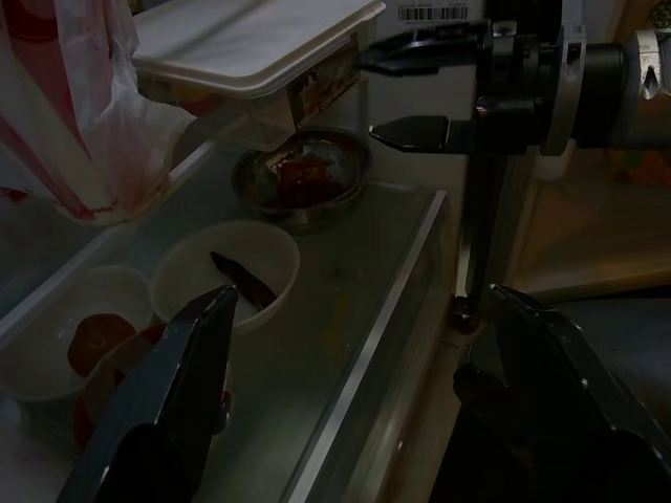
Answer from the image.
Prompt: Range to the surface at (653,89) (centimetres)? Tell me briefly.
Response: In camera coordinates, the surface at (653,89) has a depth of 19.7cm.

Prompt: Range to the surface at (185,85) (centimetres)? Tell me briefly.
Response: In camera coordinates, the surface at (185,85) has a depth of 28.3cm.

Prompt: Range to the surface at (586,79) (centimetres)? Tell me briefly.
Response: In camera coordinates, the surface at (586,79) has a depth of 21.0cm.

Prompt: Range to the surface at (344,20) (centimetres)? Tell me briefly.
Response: In camera coordinates, the surface at (344,20) has a depth of 32.1cm.

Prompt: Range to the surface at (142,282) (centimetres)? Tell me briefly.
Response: In camera coordinates, the surface at (142,282) has a depth of 48.1cm.

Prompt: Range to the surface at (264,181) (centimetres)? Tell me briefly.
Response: In camera coordinates, the surface at (264,181) has a depth of 57.5cm.

